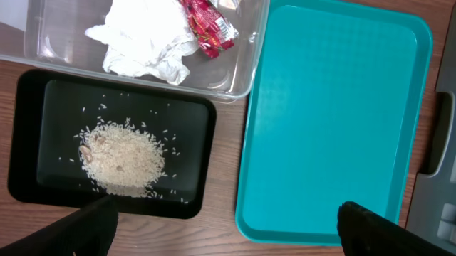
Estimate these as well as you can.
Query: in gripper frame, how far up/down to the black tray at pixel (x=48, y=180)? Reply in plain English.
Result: You'd move 16.0 cm down.
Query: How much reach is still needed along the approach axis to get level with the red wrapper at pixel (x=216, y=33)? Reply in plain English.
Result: Approx. 29.8 cm.
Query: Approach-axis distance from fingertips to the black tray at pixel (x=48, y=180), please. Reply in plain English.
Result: About 21.6 cm, forward only.
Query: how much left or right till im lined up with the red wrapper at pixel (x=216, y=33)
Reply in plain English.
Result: My estimate is 1.9 cm left.
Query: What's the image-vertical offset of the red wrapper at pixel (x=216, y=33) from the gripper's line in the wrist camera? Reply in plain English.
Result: Moving 4.9 cm up aligns it.
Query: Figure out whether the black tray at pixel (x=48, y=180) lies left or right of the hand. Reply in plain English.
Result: Left for the black tray at pixel (x=48, y=180).
